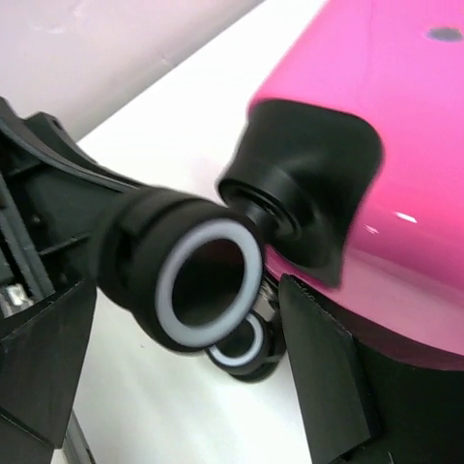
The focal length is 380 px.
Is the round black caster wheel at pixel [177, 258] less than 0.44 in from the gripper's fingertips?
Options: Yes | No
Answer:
No
